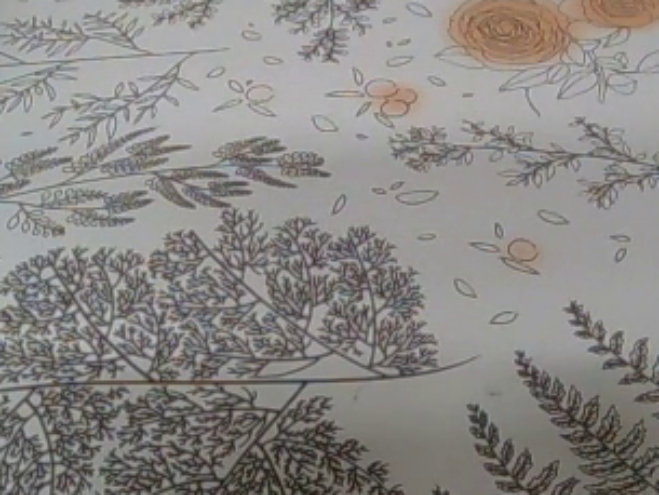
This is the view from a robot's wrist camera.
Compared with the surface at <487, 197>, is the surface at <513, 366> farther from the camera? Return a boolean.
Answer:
false
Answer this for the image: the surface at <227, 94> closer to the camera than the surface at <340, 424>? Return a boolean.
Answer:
false
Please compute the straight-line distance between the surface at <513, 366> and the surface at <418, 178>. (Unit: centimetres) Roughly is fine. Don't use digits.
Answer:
six centimetres
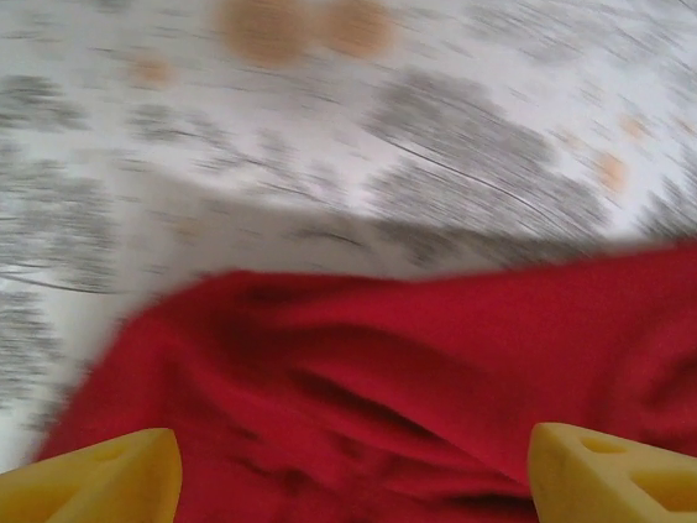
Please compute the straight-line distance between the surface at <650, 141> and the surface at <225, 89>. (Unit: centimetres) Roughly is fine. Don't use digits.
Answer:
twenty-one centimetres
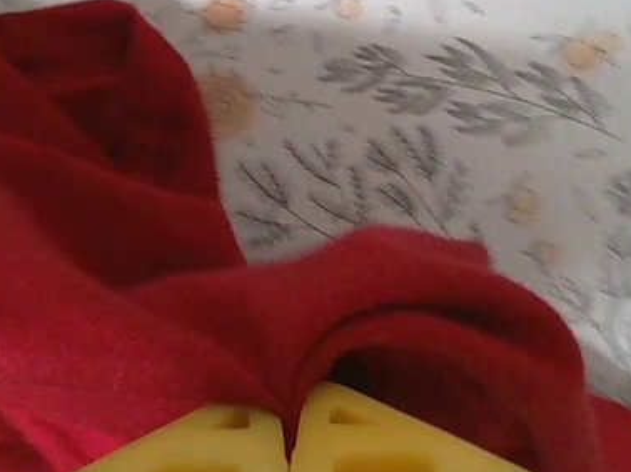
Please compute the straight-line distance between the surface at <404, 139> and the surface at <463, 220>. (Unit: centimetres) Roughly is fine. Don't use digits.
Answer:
four centimetres
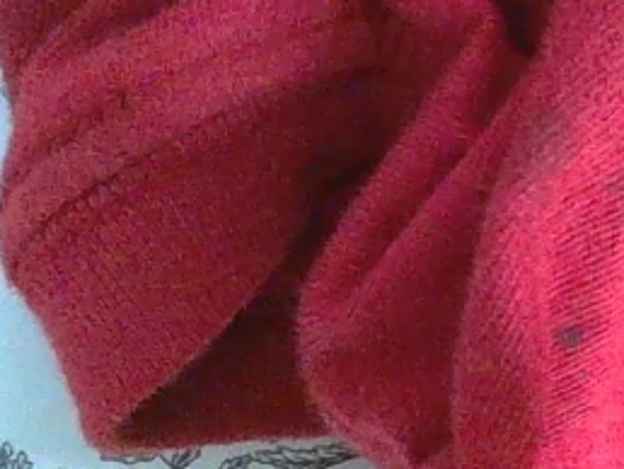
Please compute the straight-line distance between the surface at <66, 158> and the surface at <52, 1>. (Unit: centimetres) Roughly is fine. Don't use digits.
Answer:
two centimetres
